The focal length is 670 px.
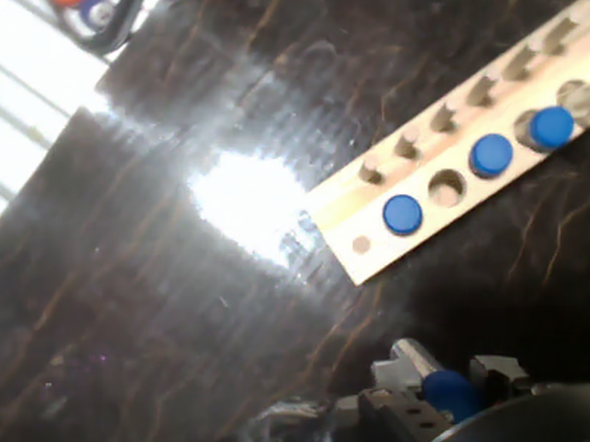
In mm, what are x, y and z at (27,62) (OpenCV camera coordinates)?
(-183, -109, 471)

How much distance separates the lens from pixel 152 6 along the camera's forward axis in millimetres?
466

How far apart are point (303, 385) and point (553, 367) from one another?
171 millimetres

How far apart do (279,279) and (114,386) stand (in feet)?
0.441

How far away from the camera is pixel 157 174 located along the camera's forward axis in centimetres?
46.4

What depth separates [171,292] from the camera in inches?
18.16

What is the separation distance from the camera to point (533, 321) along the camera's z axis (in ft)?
1.469

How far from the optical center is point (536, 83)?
17.17 inches

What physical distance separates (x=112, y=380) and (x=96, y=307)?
0.051m

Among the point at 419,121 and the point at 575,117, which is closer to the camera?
the point at 575,117

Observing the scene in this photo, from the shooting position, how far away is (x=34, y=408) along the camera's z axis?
1.524 ft

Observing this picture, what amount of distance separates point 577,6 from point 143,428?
15.91 inches

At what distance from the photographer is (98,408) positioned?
1.517 feet

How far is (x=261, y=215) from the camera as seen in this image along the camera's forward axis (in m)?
0.459

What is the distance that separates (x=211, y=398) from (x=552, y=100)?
289 mm

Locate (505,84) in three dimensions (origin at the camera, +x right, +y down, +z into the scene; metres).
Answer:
(0.139, -0.090, 0.438)

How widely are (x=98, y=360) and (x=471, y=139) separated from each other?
0.288 meters

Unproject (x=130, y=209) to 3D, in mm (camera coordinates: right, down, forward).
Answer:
(-112, -8, 464)

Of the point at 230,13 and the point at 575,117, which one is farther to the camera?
the point at 230,13

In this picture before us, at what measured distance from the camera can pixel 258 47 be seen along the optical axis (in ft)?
1.515
